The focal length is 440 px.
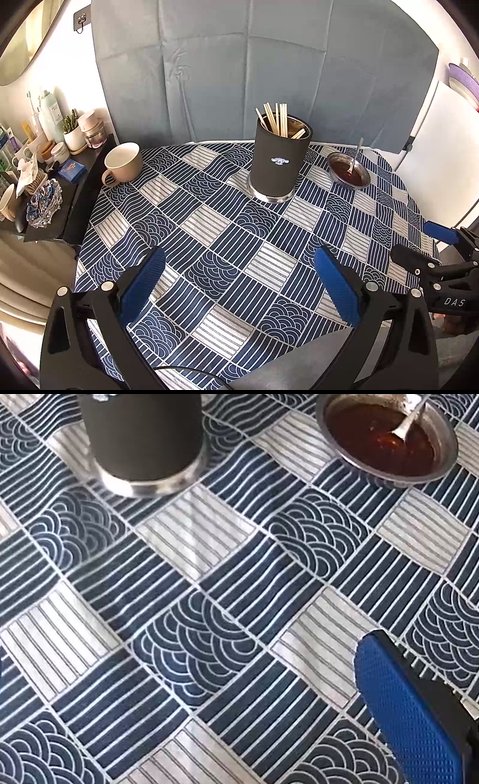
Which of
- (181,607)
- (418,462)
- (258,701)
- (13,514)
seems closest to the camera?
(258,701)

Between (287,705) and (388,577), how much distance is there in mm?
138

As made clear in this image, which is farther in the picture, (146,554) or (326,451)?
(326,451)

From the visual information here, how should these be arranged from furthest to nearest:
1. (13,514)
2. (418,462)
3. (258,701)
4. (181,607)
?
(418,462)
(13,514)
(181,607)
(258,701)

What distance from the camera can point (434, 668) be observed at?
12.89 inches

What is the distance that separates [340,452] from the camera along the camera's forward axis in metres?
0.365

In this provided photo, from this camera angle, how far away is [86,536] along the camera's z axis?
0.360 meters

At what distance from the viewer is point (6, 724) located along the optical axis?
0.935ft

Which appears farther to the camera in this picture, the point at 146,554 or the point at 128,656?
the point at 146,554

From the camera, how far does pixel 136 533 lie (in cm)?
36.7

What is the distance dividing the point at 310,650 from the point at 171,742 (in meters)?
0.121

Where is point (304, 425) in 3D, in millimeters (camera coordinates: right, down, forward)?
(71, -166, 435)

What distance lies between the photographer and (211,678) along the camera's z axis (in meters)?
0.317

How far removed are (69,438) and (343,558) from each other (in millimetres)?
293

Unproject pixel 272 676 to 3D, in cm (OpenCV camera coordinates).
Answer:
(2.5, 6.5, 32.0)

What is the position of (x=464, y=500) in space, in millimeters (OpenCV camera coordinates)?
(234, -80, 406)

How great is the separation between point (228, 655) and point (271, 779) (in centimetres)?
9.7

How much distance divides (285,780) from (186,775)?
0.067 meters

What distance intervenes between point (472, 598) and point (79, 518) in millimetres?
357

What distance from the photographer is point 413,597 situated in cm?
35.4

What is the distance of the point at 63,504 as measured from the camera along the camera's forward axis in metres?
0.369

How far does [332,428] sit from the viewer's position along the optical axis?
1.304 ft

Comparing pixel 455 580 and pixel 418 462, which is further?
pixel 418 462
